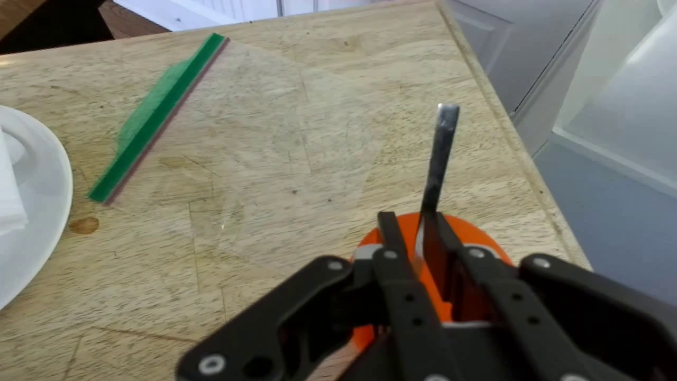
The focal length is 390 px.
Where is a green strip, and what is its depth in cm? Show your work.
Pixel: (144, 122)
Endpoints: (90, 198), (205, 40)
Apparent span = √((205 − 90)² + (198 − 40)²) = 195 px
Real span ≈ 15.6 cm
Depth = focal length × real span / apparent span = 390 × 15.6 / 195 = 31.2 cm
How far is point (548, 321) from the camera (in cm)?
8.7
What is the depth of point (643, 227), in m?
0.442
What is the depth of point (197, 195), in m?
0.263
